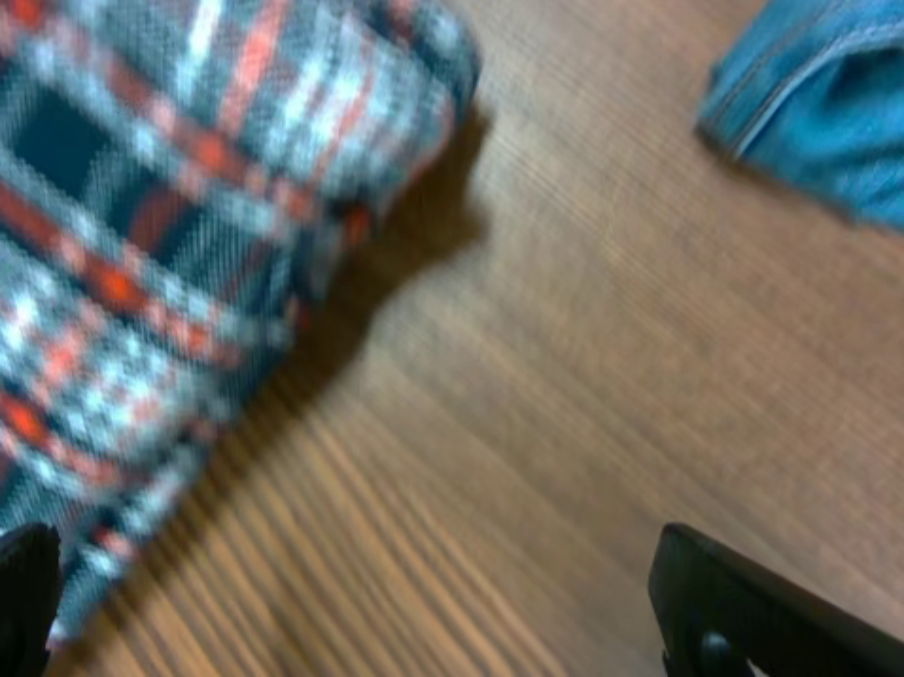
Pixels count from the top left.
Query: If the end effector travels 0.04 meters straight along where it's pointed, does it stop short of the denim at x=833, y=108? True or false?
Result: true
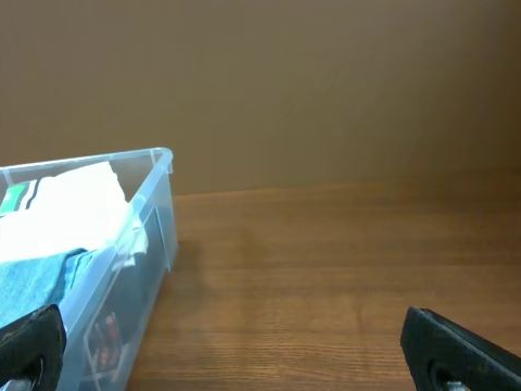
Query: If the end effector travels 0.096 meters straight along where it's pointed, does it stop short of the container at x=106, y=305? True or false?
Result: true
